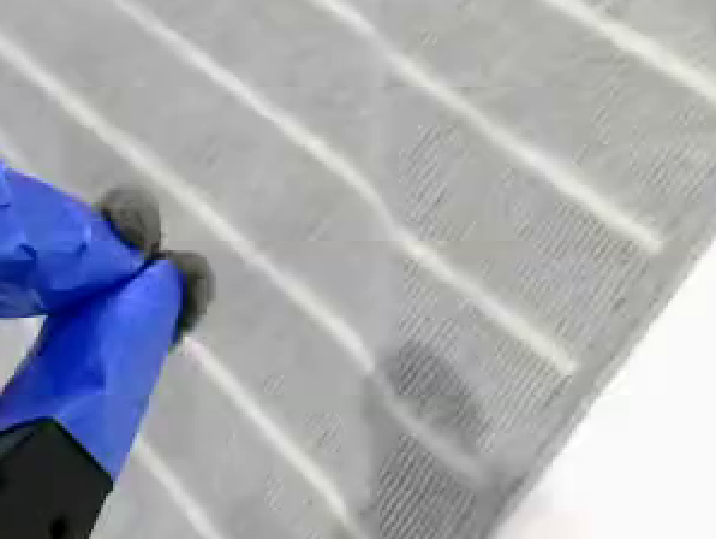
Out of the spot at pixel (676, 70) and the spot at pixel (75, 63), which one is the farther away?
the spot at pixel (75, 63)

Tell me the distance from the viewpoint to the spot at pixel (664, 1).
193 mm

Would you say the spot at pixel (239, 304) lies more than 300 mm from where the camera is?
no

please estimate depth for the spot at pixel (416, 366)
211 mm

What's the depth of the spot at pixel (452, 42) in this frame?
208 mm

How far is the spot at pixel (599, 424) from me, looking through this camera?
198 mm

